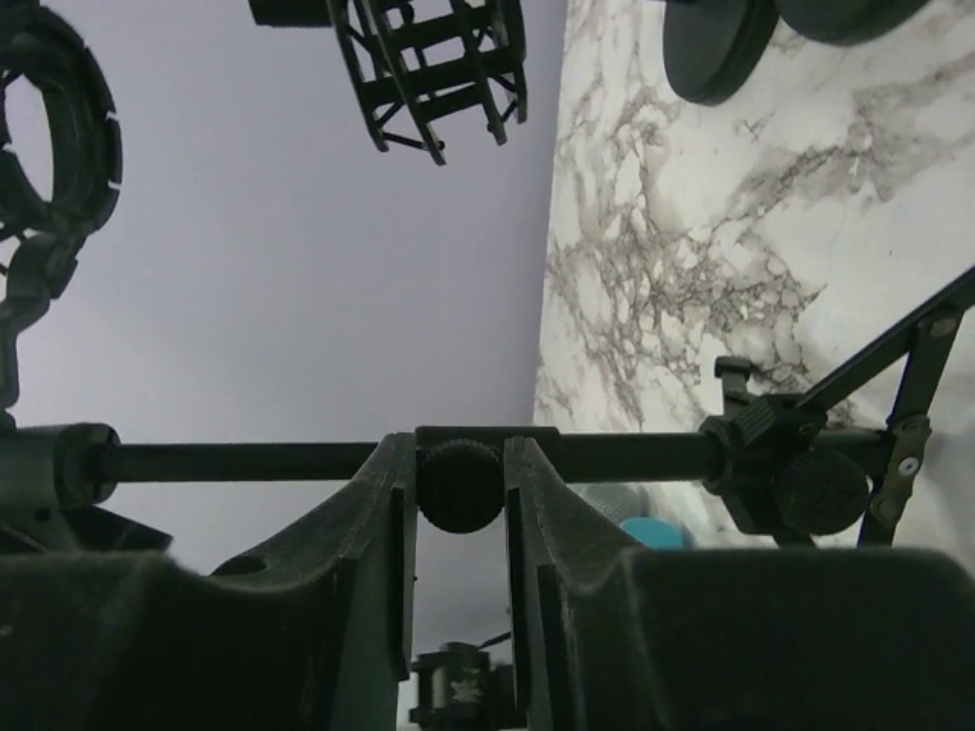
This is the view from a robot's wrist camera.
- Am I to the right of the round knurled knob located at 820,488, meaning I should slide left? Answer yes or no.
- No
